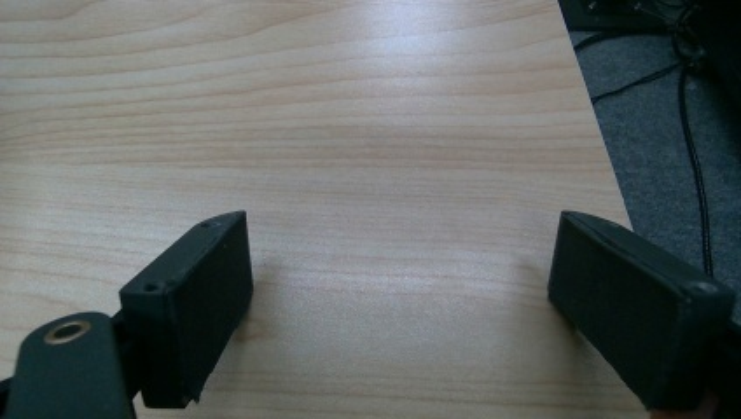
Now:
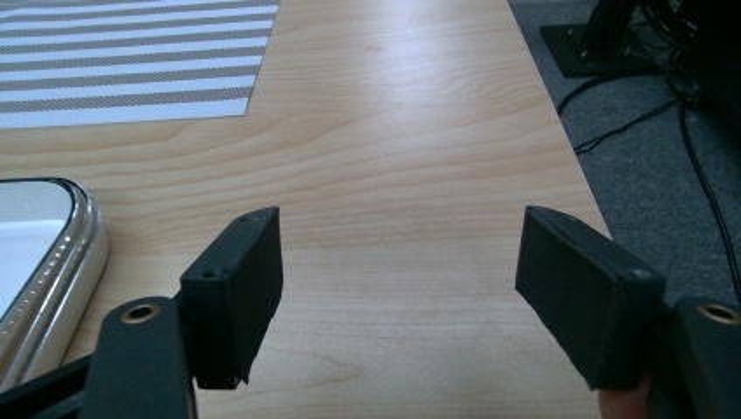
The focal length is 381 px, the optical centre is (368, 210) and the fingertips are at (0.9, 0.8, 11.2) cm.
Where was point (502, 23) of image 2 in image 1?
out of view
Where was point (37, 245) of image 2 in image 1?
out of view
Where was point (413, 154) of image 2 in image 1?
[379, 60]
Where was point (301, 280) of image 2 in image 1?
[207, 207]
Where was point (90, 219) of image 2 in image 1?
out of view
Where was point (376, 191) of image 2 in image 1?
[324, 101]
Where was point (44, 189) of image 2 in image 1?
out of view
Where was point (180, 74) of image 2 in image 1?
out of view
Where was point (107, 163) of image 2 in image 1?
out of view
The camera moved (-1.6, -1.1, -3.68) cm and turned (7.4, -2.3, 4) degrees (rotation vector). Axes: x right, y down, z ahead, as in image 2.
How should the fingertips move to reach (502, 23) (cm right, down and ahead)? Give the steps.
Match in image 1: out of view, so can't triangulate
Depth by eye ≈ 25.0 cm
Right of the camera ≈ 8.9 cm
Down from the camera ≈ -12.4 cm
Offset = (right, down, depth) - fingertips = (8.9, -12.4, 25.0) - (0.9, 0.8, 11.2) = (8.0, -13.2, 13.8) cm
Between the fingers? no
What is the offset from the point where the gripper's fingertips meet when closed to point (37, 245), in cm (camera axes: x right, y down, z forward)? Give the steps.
Match in image 1: out of view, so can't triangulate
Depth by eye ≈ 16.4 cm
Right of the camera ≈ -14.4 cm
Down from the camera ≈ 1.5 cm
Offset = (right, down, depth) - fingertips = (-14.4, 1.5, 16.4) - (0.9, 0.8, 11.2) = (-15.3, 0.7, 5.2) cm
Between the fingers? no
